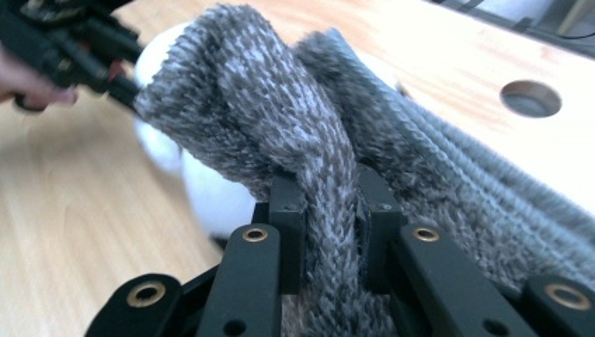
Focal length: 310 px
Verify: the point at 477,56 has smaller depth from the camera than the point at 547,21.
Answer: yes
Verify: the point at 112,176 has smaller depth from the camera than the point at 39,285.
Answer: no
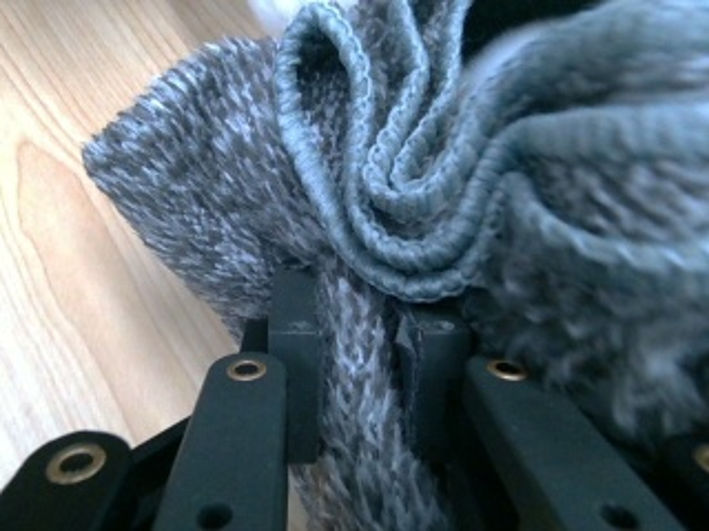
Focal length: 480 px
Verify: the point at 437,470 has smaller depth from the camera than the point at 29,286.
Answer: yes
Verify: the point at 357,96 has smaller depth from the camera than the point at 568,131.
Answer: no
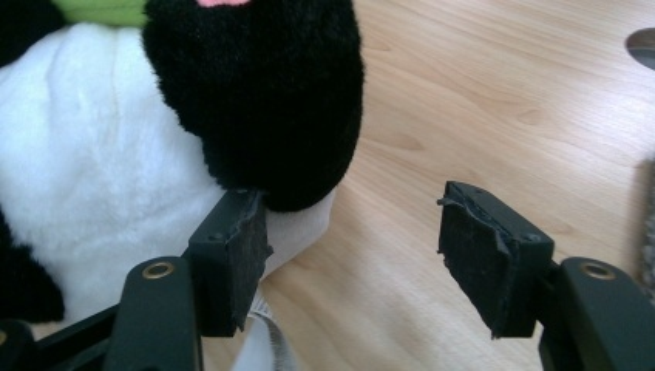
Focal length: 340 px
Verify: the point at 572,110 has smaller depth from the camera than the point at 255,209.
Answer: no
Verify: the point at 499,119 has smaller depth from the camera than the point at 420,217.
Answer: no
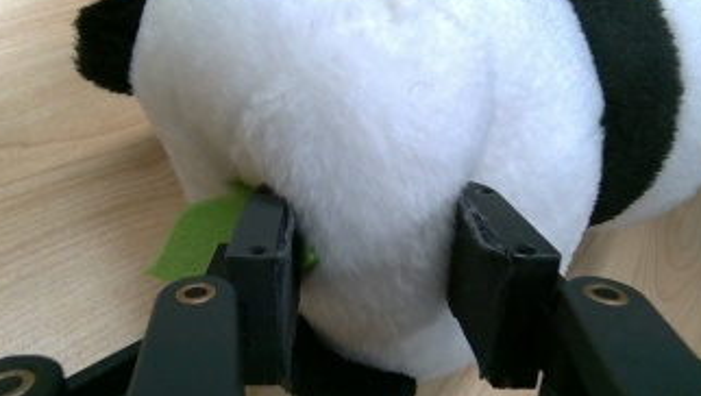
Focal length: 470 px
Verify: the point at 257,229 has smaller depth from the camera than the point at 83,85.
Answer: yes
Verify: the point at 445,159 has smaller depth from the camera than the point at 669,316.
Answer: yes
